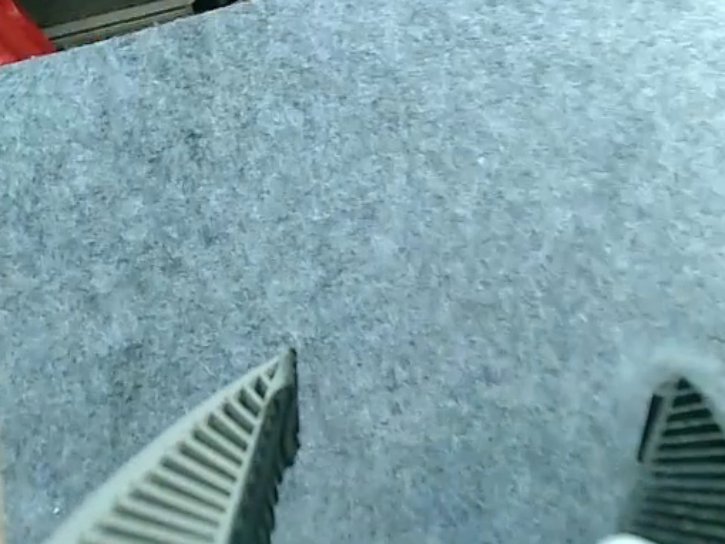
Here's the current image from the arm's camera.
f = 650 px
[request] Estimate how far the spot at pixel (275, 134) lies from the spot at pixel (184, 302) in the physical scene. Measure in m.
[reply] 0.057 m
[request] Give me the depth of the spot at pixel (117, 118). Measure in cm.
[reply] Approximately 19.5 cm.
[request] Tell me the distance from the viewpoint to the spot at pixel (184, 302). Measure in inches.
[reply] It's roughly 7.2 in from the lens.
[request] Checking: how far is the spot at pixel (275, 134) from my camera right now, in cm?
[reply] 19.5 cm.
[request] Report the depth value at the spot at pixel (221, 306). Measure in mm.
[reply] 184 mm or so.
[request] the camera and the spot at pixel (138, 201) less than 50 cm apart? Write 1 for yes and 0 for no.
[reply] 1
